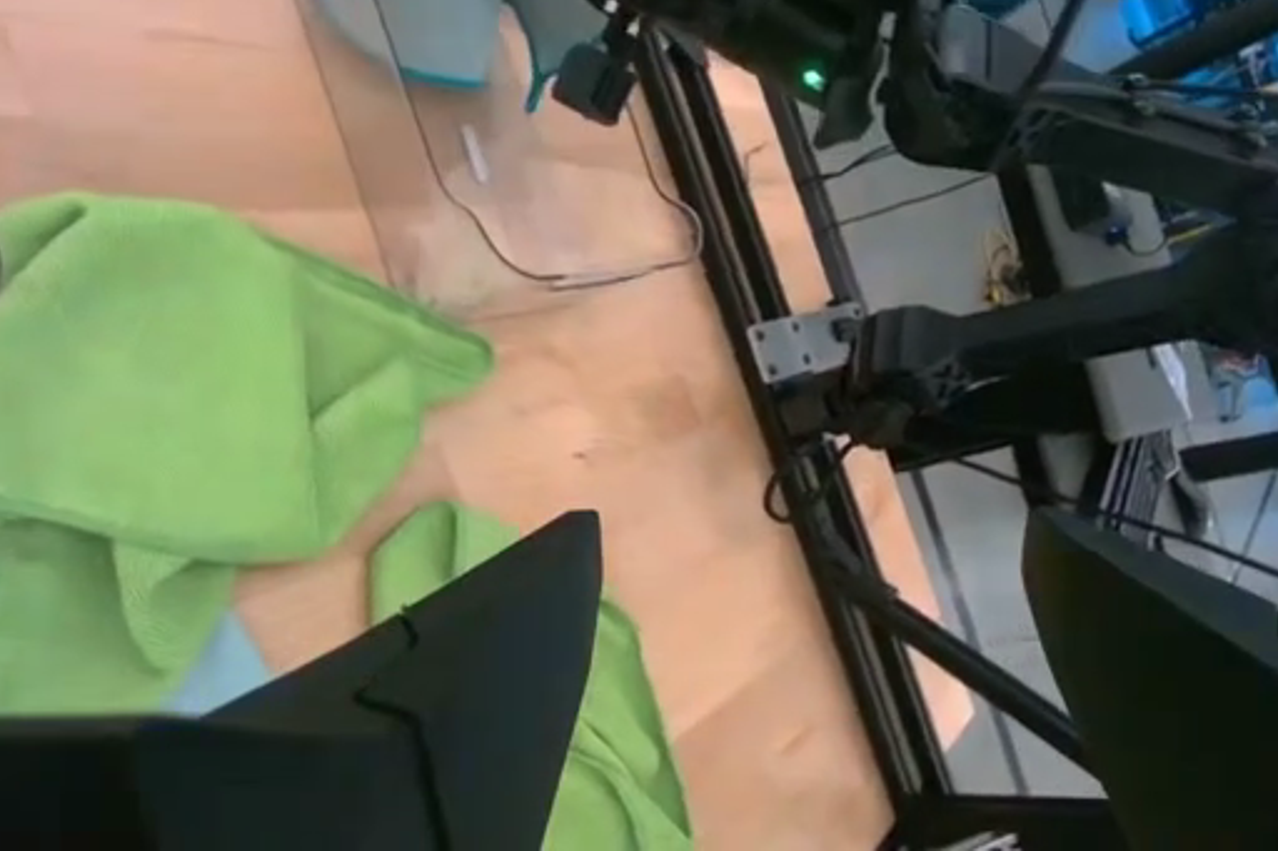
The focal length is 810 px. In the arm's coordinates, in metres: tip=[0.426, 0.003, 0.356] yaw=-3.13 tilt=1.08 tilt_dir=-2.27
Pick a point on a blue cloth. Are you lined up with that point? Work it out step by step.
Blue cloth: at (230, 667)
Spot straight below the gripper: (103, 668)
Offset right in the image: about 0.049 m
Offset up in the image: about 0.003 m
Image right, in the arm's axes = (cos(yaw), sin(yaw)) = (cos(-3.13), sin(-3.13)) = (-1.000, -0.012)
Image up, in the arm's axes = (-sin(yaw), cos(yaw)) = (0.012, -1.000)
Move = offset right * image right + offset up * image up = 0.049 * (-1.000, -0.012) + 0.003 * (0.012, -1.000) = (-0.049, -0.004) m
Target = tip + move = (0.426, 0.003) + (-0.049, -0.004) = (0.377, -0.001) m
Length of the move = sqrt((-0.049)^2 + (-0.004)^2) = 0.049 m
Lined up (within 0.02 m)? 0.049 >= 0.02, so no
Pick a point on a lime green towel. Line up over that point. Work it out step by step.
Lime green towel: at (620, 812)
Spot straight below the gripper: (103, 668)
Offset right in the image: about 0.255 m
Offset up in the image: about -0.065 m
Image right, in the arm's axes = (cos(yaw), sin(yaw)) = (cos(-3.13), sin(-3.13)) = (-1.000, -0.012)
Image up, in the arm's axes = (-sin(yaw), cos(yaw)) = (0.012, -1.000)
Move = offset right * image right + offset up * image up = 0.255 * (-1.000, -0.012) + (-0.065) * (0.012, -1.000) = (-0.256, 0.062) m
Target = tip + move = (0.426, 0.003) + (-0.256, 0.062) = (0.170, 0.065) m
Length of the move = sqrt((-0.256)^2 + 0.062^2) = 0.263 m
Lined up before moving (within 0.02 m)? 0.263 >= 0.02, so no
